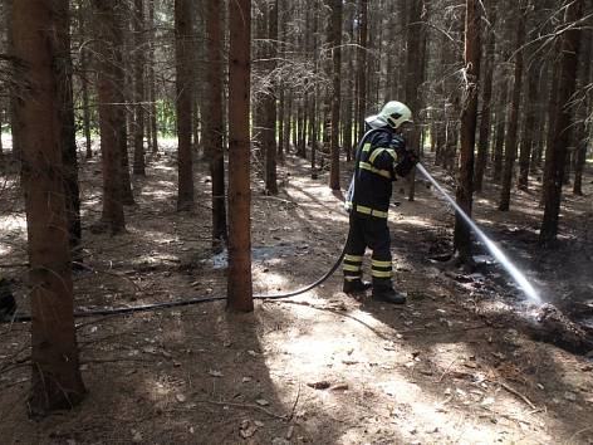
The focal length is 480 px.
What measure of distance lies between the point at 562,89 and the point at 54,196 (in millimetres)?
10384

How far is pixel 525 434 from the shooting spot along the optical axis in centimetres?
390

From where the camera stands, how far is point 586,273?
9.10 m

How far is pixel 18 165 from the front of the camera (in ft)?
11.2

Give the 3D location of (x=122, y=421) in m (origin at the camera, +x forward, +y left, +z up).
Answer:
(3.78, 1.35, -1.54)

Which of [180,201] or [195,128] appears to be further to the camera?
[195,128]

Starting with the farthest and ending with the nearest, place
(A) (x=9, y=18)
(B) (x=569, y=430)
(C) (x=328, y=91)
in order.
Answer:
(C) (x=328, y=91)
(B) (x=569, y=430)
(A) (x=9, y=18)

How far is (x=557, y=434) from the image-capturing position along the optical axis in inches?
155

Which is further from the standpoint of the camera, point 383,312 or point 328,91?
point 328,91

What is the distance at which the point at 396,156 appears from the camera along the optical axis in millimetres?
6400

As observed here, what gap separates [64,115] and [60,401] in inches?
92.2

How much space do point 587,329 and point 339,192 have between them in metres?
11.5

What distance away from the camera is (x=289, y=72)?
367 inches

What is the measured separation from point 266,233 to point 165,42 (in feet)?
15.4

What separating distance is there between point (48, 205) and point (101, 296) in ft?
10.7

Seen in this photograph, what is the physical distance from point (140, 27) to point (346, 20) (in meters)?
20.5

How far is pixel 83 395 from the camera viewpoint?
3929 millimetres

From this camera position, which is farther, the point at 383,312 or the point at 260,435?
the point at 383,312

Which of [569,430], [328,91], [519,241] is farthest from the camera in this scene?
[328,91]

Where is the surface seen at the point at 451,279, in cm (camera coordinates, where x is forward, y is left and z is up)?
(846, -274, -101)

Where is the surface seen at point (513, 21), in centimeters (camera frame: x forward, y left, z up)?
(1518, -689, 637)

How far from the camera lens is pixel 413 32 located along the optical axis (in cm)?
1627

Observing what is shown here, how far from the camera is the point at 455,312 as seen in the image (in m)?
6.68
